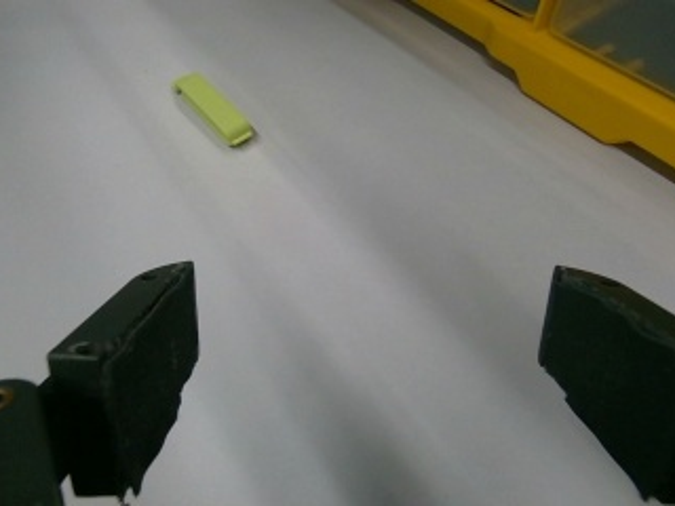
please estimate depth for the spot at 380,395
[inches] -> About 5.9 inches from the camera.
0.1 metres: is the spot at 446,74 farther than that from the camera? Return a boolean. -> True
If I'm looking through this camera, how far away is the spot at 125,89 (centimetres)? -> About 25.1 centimetres from the camera.
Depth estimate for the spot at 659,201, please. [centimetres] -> Around 19.1 centimetres.
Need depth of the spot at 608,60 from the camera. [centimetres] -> 20.4 centimetres or so.
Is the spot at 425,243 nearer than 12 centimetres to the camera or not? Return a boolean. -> False
